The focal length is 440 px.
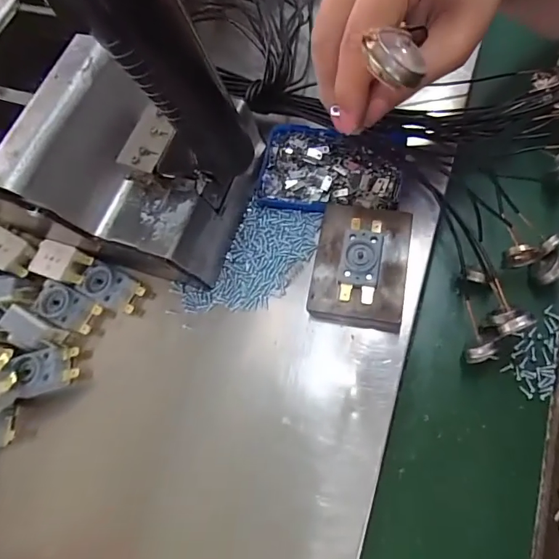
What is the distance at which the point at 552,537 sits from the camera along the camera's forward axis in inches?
11.17

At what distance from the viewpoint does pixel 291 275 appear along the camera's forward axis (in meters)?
0.340

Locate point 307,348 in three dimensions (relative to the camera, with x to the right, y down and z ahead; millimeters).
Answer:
(22, 47, 333)

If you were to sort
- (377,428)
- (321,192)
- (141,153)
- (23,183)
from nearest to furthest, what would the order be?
(23,183)
(141,153)
(377,428)
(321,192)

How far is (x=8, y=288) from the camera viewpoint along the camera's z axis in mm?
368

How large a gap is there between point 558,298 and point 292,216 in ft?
0.692

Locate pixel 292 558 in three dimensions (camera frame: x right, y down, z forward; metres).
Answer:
(0.012, 0.171, 0.314)

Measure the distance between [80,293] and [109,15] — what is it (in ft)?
0.787

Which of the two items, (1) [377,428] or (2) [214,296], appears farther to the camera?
(2) [214,296]

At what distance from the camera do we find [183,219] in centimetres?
28.5

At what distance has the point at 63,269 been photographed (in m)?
0.363

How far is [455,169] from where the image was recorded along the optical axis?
1.052ft

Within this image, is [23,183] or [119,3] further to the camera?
[23,183]

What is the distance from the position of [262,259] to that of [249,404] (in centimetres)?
10.7

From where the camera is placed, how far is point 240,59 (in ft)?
1.497

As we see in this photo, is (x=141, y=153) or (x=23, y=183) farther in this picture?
(x=141, y=153)

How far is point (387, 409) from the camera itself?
304 mm

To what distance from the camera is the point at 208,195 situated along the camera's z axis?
29.9cm

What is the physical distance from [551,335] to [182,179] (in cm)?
27.9

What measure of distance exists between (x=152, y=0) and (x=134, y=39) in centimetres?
2.2

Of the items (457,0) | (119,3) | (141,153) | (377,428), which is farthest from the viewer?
(377,428)

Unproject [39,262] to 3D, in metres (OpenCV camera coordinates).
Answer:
(-0.182, -0.018, 0.373)

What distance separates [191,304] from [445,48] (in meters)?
0.250
